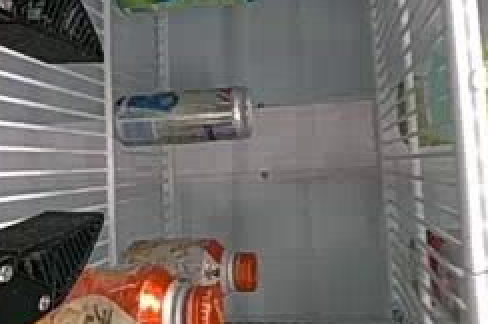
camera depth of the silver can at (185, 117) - 41.5 centimetres
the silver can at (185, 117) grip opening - 4.9 centimetres
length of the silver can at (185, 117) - 13.4 centimetres
